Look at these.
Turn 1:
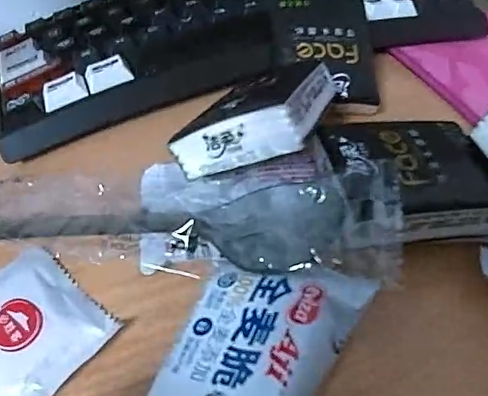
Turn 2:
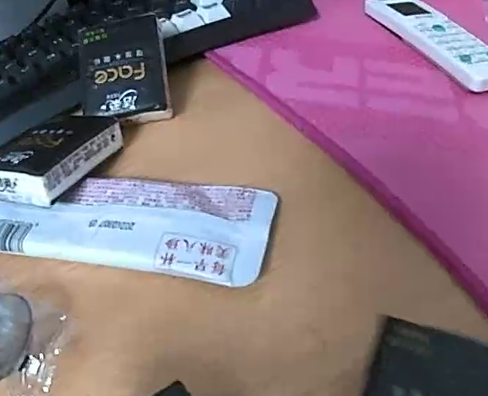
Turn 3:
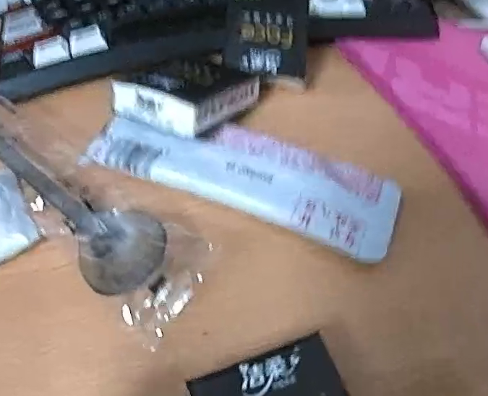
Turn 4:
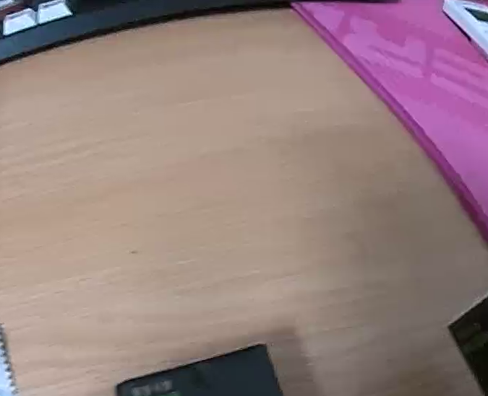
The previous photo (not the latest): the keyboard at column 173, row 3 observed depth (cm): 27.7
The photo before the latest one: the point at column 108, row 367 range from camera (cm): 14.7
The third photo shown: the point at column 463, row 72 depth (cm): 29.4
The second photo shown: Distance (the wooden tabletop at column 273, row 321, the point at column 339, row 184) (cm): 7.8
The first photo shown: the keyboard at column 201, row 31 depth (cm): 22.9
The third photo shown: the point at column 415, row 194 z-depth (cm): 21.2
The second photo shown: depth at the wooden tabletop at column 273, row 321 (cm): 16.1
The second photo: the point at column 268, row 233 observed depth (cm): 18.1
